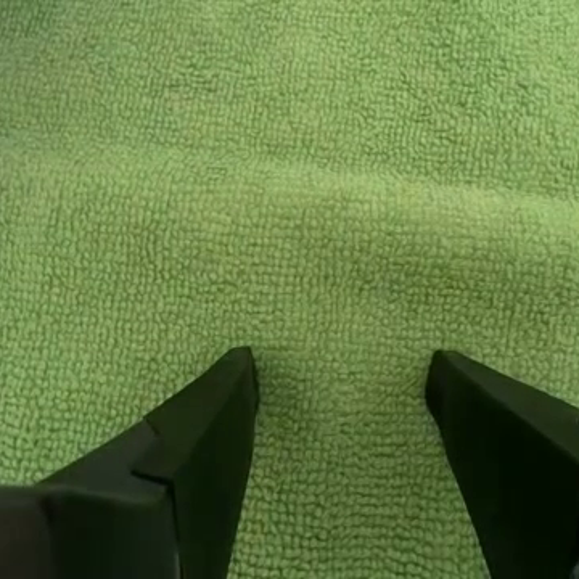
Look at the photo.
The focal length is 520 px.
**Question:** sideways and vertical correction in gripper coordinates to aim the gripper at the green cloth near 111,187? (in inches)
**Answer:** Left by 2.2 in / up by 1.4 in.

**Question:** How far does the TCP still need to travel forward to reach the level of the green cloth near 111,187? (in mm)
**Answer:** Around 33 mm.

